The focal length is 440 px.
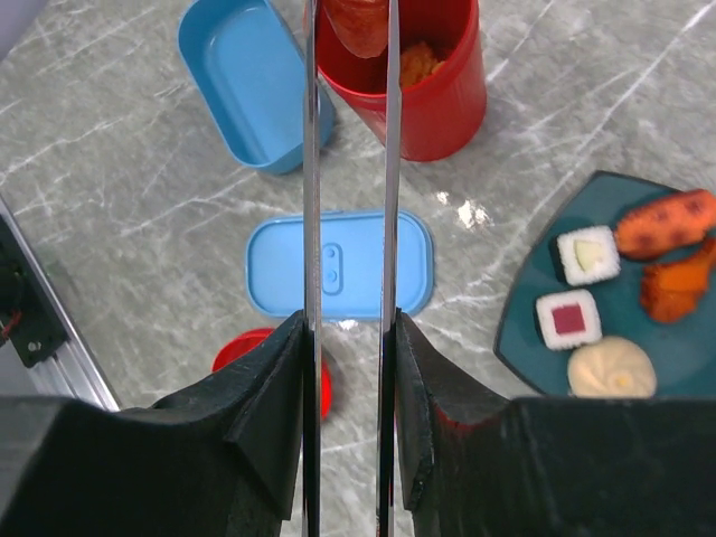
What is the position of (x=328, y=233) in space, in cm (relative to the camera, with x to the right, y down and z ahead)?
(-3.6, -3.1, 42.0)

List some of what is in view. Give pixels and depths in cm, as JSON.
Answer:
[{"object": "orange chunk", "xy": [416, 62], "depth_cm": 35.7}, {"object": "food", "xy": [587, 255], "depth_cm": 32.6}]

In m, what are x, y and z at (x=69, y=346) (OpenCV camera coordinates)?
(-0.354, 0.096, 0.520)

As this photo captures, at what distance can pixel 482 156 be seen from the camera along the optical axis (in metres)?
0.387

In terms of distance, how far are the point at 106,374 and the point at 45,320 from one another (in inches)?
4.13

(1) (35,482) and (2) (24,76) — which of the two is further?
(2) (24,76)

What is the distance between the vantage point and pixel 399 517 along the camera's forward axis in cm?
7.2

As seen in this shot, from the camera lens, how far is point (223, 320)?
46.0 cm

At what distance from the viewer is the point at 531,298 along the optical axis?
356 mm

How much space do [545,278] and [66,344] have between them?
21.14 inches

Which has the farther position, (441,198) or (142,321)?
(142,321)

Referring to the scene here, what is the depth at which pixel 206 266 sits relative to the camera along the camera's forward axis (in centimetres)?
46.7

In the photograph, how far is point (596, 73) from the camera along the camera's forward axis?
0.362m

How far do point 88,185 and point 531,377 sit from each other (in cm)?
52.6

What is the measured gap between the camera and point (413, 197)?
40.4 centimetres

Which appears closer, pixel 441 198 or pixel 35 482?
pixel 35 482

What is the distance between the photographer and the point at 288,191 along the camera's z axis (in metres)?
0.441

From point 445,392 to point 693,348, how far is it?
33.3cm
